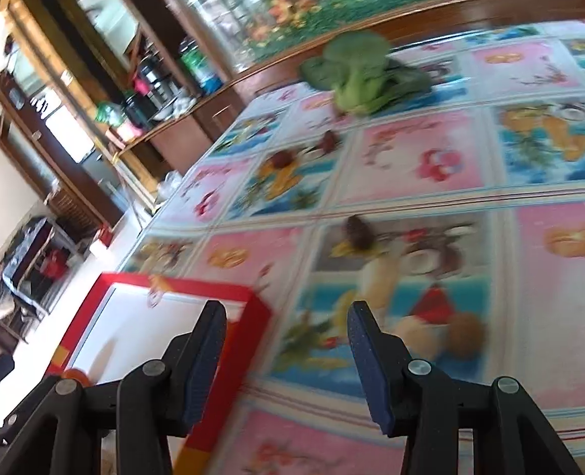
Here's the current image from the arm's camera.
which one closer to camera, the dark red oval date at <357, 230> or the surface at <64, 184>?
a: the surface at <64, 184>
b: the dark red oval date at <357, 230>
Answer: b: the dark red oval date at <357, 230>
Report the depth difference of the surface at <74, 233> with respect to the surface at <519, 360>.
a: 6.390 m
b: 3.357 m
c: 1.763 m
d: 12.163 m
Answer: b: 3.357 m
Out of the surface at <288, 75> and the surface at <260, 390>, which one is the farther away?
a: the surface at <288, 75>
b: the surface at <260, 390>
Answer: a: the surface at <288, 75>
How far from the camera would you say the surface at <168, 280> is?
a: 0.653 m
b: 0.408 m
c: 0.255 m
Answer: c: 0.255 m
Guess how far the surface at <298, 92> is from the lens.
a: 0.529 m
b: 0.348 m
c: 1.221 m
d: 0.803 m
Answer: a: 0.529 m
